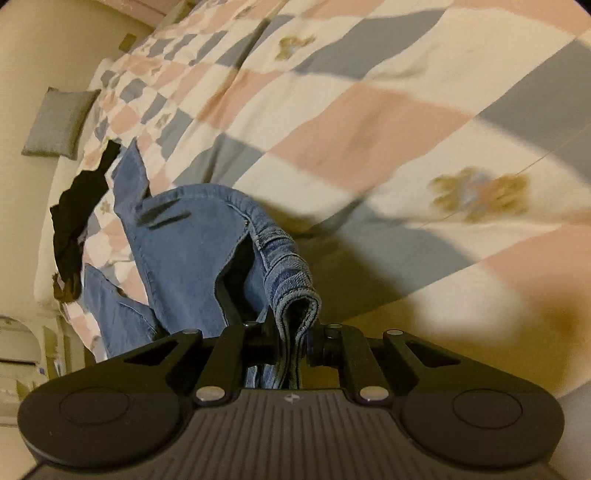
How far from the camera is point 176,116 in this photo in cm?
53.9

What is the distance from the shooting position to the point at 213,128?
42.5 cm

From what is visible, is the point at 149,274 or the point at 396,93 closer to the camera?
the point at 396,93

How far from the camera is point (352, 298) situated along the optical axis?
0.239 metres

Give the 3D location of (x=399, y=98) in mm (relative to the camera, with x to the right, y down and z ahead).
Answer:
(105, -152, 231)

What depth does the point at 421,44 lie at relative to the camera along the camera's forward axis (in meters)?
0.204

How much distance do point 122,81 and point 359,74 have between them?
115.6 centimetres

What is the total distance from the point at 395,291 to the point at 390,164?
116 millimetres

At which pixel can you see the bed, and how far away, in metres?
[369,122], 0.253 metres

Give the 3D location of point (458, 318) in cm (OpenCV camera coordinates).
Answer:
(12.4, 5.1, 17.7)

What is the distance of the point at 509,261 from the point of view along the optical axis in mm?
158

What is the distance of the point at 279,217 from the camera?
0.308 m

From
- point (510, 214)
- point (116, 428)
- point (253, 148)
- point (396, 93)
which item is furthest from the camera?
point (253, 148)

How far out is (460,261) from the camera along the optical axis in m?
0.184

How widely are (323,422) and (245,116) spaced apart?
1.361ft

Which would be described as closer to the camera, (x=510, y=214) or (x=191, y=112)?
(x=510, y=214)

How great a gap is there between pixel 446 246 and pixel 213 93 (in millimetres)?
471

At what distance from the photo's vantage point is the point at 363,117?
0.847 ft
